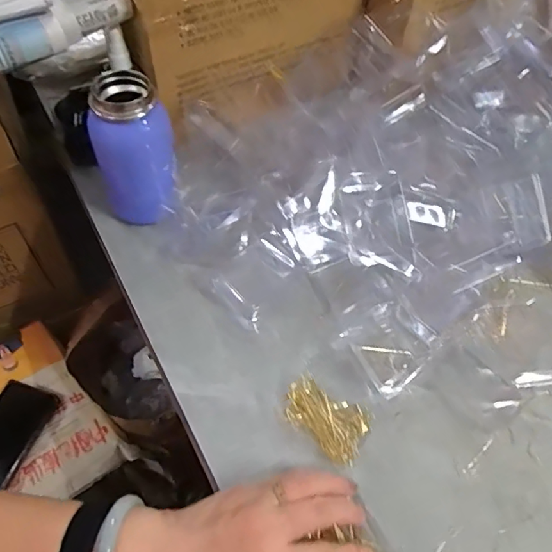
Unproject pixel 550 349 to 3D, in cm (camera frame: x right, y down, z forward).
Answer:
(25.5, 6.9, 46.2)

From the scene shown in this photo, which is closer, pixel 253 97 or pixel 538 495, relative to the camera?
pixel 538 495

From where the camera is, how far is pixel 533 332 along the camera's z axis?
47.2 cm

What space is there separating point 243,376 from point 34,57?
34.1 cm

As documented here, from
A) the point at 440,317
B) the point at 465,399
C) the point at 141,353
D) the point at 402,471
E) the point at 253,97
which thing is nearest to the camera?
the point at 402,471

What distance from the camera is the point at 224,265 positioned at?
0.497 m

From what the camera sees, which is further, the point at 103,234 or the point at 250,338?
the point at 103,234

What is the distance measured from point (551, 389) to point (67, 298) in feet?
2.237

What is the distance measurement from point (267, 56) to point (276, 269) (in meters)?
0.269

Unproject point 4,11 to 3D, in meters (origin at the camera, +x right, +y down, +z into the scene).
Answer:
(-0.231, -0.225, 0.422)

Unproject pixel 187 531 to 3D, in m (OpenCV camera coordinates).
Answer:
(-0.058, 0.168, 0.327)

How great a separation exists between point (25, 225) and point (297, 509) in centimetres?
52.8

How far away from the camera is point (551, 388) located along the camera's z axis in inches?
17.37

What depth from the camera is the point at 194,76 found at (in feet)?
1.802

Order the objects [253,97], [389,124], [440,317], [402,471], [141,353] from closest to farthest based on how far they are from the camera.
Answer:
1. [402,471]
2. [440,317]
3. [389,124]
4. [253,97]
5. [141,353]

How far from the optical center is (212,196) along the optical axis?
0.528 m

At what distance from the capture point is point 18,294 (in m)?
0.742

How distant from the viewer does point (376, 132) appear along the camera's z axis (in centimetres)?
55.6

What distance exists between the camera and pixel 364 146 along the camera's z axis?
563mm

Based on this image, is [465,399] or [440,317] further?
[440,317]

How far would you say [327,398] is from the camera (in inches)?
16.51

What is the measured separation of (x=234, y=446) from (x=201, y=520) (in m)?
0.071

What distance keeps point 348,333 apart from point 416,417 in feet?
0.315
